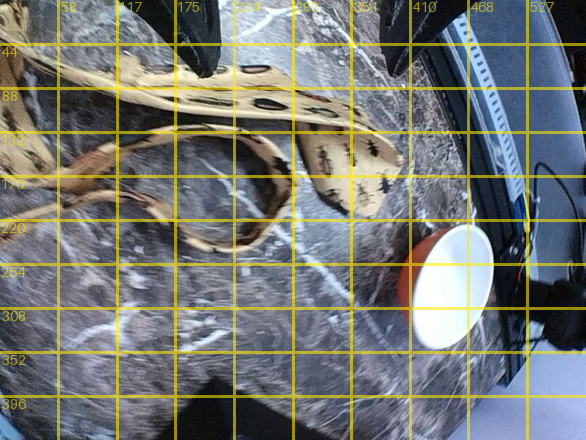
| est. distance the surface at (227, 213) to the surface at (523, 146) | 419 mm. |
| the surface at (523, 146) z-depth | 372 mm. |
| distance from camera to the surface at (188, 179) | 210 mm. |
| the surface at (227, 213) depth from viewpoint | 225 mm. |
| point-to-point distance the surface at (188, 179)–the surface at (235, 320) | 114 mm. |
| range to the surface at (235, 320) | 235 mm. |
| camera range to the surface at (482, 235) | 261 mm. |
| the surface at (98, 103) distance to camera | 178 mm. |
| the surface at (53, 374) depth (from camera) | 175 mm. |
